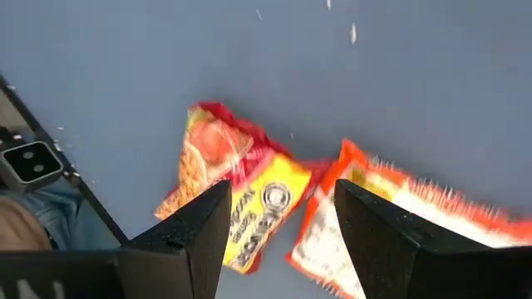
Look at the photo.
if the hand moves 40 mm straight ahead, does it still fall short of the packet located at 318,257 Yes
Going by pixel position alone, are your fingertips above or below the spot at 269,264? In the picture, the fingertips are above the spot at 269,264.
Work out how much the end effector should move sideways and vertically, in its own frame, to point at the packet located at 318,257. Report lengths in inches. In the gripper frame, pointing the fingers straight at the packet located at 318,257 calls for a shift of 1.2 in to the right and 3.7 in down.
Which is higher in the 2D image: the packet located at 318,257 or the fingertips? The fingertips are higher in the 2D image.
